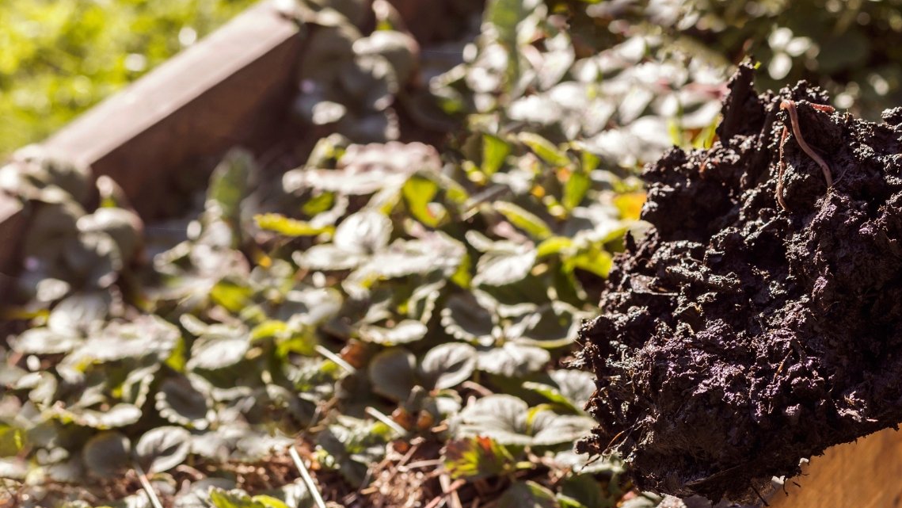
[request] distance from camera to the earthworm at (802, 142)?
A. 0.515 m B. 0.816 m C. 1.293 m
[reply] B
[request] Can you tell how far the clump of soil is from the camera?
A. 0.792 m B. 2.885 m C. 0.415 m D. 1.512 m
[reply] A
